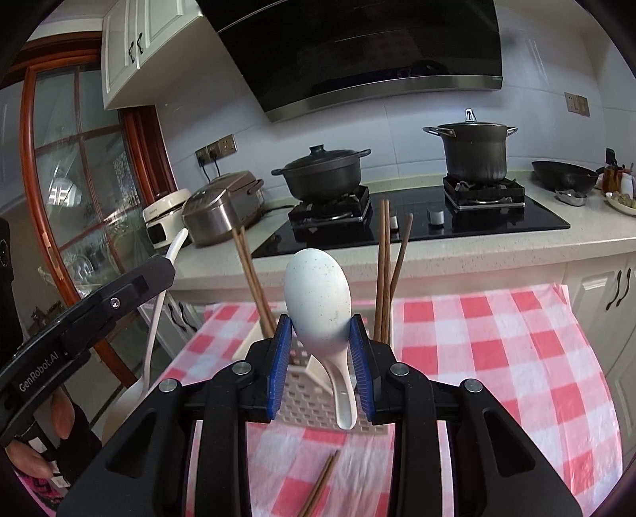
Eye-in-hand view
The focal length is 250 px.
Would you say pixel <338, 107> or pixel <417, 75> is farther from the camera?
Pixel <338, 107>, I'd say.
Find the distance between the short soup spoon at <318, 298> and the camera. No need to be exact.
I'd estimate 111 millimeters.
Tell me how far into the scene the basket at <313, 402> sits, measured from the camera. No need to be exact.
I'd say 222 millimeters.
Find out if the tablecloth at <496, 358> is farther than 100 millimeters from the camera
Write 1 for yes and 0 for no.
1
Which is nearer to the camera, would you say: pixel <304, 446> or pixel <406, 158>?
That's pixel <304, 446>.
